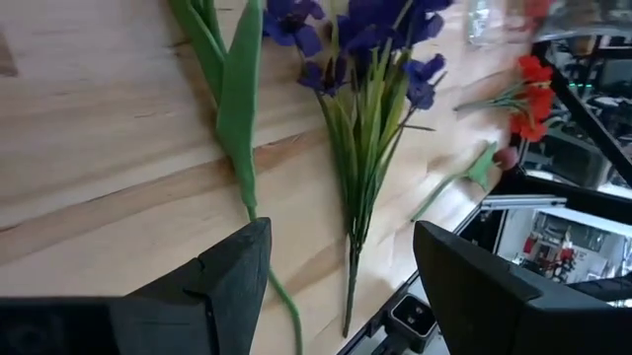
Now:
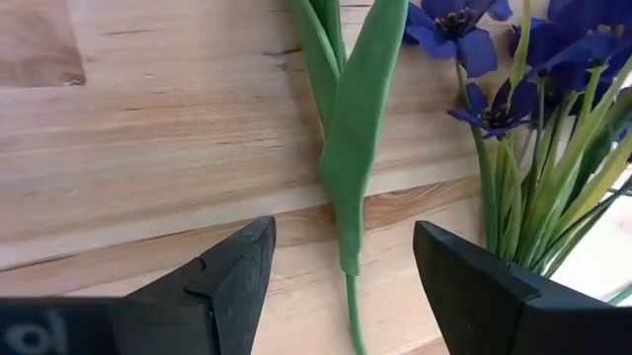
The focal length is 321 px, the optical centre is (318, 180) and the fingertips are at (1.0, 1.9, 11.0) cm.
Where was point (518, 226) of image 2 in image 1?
[355, 159]
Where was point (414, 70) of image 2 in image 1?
[269, 54]
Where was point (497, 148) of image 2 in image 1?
[333, 105]
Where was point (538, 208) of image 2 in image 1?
[364, 144]
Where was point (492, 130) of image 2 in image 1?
[326, 91]
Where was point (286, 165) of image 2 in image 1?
[190, 130]
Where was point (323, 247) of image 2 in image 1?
[228, 191]
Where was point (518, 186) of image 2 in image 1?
[351, 131]
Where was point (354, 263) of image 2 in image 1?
[252, 197]
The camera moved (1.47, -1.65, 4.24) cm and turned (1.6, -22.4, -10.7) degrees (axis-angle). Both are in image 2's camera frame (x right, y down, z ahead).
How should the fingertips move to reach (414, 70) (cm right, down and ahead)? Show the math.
Same point in image 1: (269, 54)
Lens distortion: small
With the camera's turn undone = (269, 54) rotated by (-1.6, 22.4, 10.7) degrees = (420, 65)
Disparity in x = 420 − 414 = 6 px, too small to triangulate
Depth by eye ≈ 10.0 cm
Right of the camera = (x − centre x) × depth / focal length = (414 − 318) × 10.0 / 321 = 3.0 cm
Down from the camera = (y − centre y) × depth / focal length = (70 − 180) × 10.0 / 321 = -3.4 cm
Offset = (right, down, depth) − fingertips = (3.0, -3.4, 10.0) − (1.0, 1.9, 11.0) = (2.0, -5.3, -1.0) cm
Is that point where the fingertips would close? no
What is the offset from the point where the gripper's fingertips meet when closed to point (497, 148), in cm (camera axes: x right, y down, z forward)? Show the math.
Same point in image 1: (333, 105)
Lens distortion: small
With the camera's turn undone = (333, 105) rotated by (-1.6, 22.4, 10.7) degrees = (482, 124)
Disparity in y = 124 − 148 = -24 px
Pixels from centre = 124 − 180 = -56 px
Depth = (focal length × move down − pixels from centre × move ahead) / disparity = (321 × (-1.65) − (-56) × 4.24) / (-24) = (-529.65 − (-237.44)) / (-24) = -292.21 / (-24) = 12.2 cm
Right of the camera = (x − centre x) × depth / focal length = (497 − 318) × 12.2 / 321 = 6.8 cm
Down from the camera = (y − centre y) × depth / focal length = (148 − 180) × 12.2 / 321 = -1.2 cm
Offset = (right, down, depth) − fingertips = (6.8, -1.2, 12.2) − (1.0, 1.9, 11.0) = (5.8, -3.1, 1.2) cm
Is that point where the fingertips would close? no
